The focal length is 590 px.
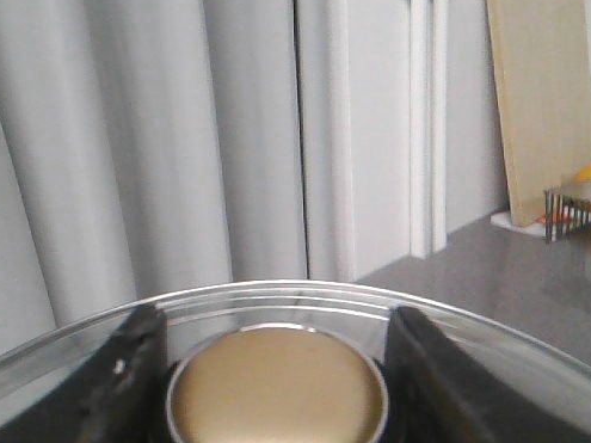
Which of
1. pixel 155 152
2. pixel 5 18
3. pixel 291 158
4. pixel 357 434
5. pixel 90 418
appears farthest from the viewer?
pixel 291 158

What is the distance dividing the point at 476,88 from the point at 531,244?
0.239 m

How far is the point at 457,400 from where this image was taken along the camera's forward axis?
0.079m

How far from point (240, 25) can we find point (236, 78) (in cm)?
5.4

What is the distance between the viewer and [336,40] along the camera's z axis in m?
0.679

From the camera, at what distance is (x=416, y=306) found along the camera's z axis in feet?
0.737

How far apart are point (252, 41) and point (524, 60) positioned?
500mm

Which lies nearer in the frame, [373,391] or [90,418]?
[90,418]

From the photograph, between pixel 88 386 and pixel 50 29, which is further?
pixel 50 29

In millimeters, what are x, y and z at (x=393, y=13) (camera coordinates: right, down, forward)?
(120, -256, 728)

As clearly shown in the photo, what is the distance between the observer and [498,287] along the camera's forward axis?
0.729m

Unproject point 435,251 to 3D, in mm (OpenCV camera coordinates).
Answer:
(198, 42, 847)

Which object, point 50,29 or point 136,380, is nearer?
point 136,380

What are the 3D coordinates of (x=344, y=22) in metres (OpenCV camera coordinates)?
(0.056, -0.229, 0.675)

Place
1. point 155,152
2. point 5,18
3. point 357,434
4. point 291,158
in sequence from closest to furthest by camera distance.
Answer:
point 357,434, point 5,18, point 155,152, point 291,158

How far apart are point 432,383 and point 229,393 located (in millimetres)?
35

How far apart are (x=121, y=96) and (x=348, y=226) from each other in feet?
1.092

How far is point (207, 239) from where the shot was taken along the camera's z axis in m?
0.612

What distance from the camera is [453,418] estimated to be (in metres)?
0.079

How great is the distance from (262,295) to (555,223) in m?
0.771

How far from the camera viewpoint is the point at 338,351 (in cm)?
11.2

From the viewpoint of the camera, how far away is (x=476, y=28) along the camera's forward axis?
850 mm

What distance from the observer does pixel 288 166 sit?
2.190ft
